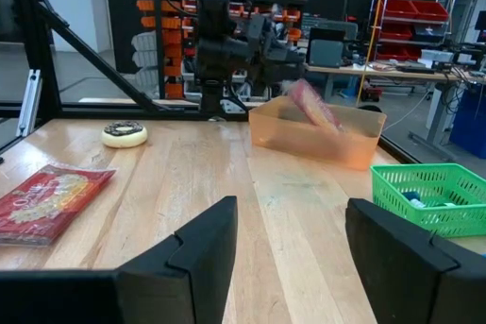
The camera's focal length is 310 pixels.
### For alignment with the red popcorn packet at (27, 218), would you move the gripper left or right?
left

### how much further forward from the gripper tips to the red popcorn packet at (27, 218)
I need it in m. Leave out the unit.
0.206

